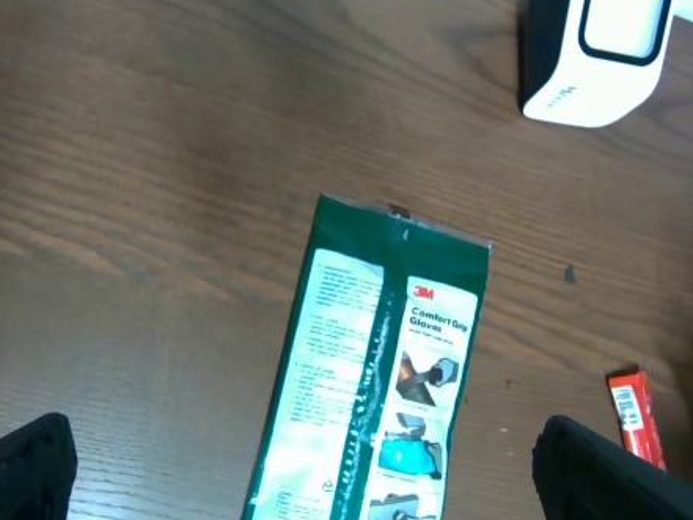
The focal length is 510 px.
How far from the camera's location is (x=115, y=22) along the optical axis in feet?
1.139

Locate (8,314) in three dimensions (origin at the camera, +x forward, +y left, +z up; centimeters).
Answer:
(29.9, 21.1, -3.4)

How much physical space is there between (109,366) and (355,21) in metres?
0.317

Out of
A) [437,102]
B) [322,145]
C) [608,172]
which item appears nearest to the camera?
[322,145]

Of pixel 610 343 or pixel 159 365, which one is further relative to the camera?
pixel 610 343

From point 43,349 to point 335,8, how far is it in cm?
32.8

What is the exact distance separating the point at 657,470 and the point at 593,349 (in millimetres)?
388

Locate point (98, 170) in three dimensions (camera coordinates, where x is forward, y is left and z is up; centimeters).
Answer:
(32.9, 16.7, 6.0)

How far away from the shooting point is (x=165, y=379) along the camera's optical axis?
32.3 cm

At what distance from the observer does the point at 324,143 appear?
1.255 ft

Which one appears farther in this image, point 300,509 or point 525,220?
point 525,220

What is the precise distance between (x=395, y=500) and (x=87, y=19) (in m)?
0.392

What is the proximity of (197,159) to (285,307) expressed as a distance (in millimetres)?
121

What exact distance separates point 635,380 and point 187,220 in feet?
1.232

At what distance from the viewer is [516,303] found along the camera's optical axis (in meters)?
0.412

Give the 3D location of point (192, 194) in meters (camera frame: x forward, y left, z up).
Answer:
(0.346, 0.107, 0.046)

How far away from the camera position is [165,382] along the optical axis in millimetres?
323

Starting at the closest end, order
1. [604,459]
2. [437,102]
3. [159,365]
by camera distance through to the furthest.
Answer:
[604,459], [159,365], [437,102]

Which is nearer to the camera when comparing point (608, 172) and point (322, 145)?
point (322, 145)

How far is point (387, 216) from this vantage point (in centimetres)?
38.6

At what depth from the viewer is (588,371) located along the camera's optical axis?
42.4 centimetres

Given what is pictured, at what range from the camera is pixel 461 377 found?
0.376 metres

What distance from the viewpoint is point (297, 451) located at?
1.088 ft
